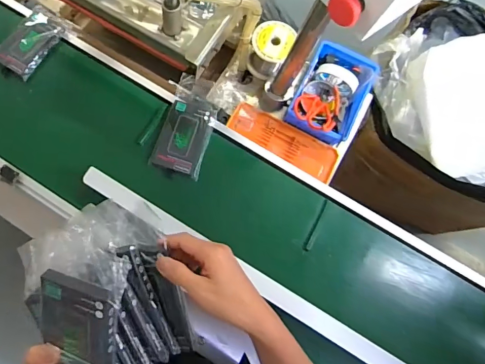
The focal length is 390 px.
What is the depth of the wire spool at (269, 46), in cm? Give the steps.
Edges: (282, 22), (253, 75)
Real size ≈ 13.7 cm
Size in the image = √((282 − 253)² + (75 − 22)²) = 60 px
Distance = focal length × real size ÷ size in the image = 390 × 13.7 ÷ 60 = 89.0 cm
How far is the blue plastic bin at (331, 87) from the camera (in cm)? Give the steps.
Edges: (352, 50), (310, 135)
Real size ≈ 20.4 cm
Size in the image = √((352 − 310)² + (135 − 50)²) = 95 px
Distance = focal length × real size ÷ size in the image = 390 × 20.4 ÷ 95 = 83.7 cm
